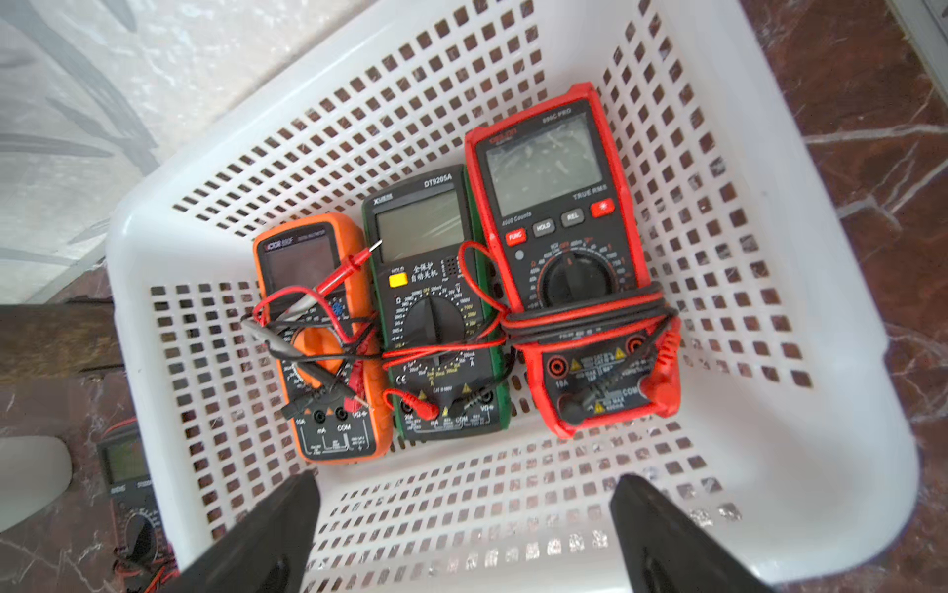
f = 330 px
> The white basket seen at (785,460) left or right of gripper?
right
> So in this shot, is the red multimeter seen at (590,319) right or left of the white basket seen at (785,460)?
left
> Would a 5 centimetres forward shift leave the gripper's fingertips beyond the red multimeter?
Nope.
